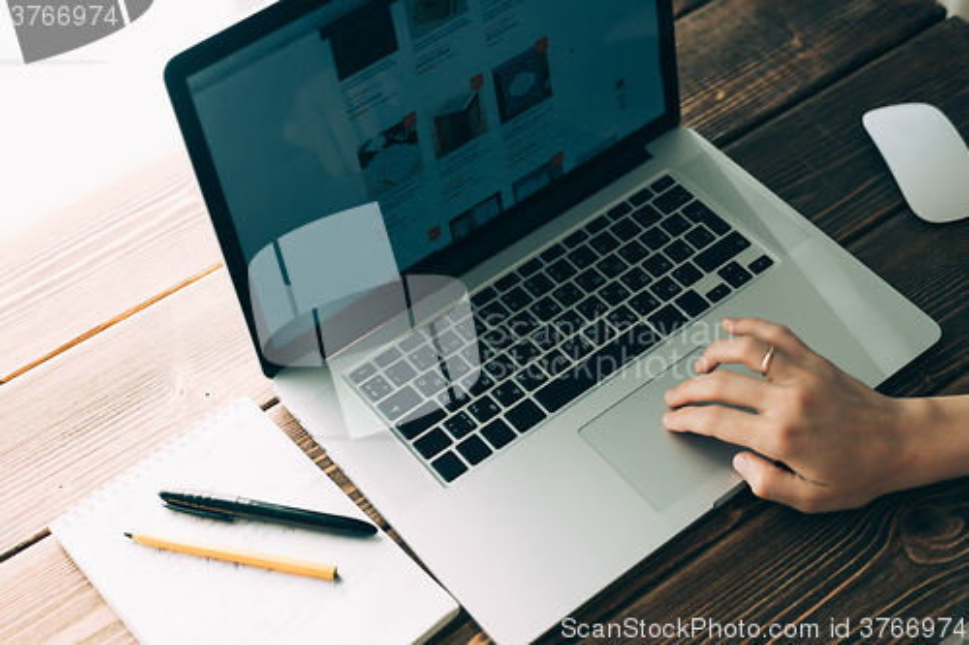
Prompt: how wide the yellow pencil near (237,554) is? Answer in a sentence.
Response: For the yellow pencil near (237,554), the width is 0.008 metres.

Prompt: How wide do my fingers need to spread to hold the black pen near (260,512)? Answer in a sentence.
Response: Side to side, the width of the black pen near (260,512) is about 0.010 metres.

Prompt: Taking depth into account, what's the distance between the yellow pencil near (237,554) and the black pen near (260,512)? Answer in a sentence.
Response: Measured in 3D, the distance from the yellow pencil near (237,554) to the black pen near (260,512) is 0.029 metres.

Prompt: I want to know how far the pen clip near (198,512) is from the laptop key near (595,368). Answer in a sentence.
Response: The laptop key near (595,368) lies at a distance from the pen clip near (198,512) of about 0.256 metres.

Prompt: Compute the real length of the black pen near (260,512). Answer in a sentence.
Response: The maximum extent of the black pen near (260,512) is roughly 0.128 metres.

Prompt: what length is the yellow pencil near (237,554)
Answer in a sentence.
Response: Taking its longest dimension, the yellow pencil near (237,554) measures about 0.124 metres.

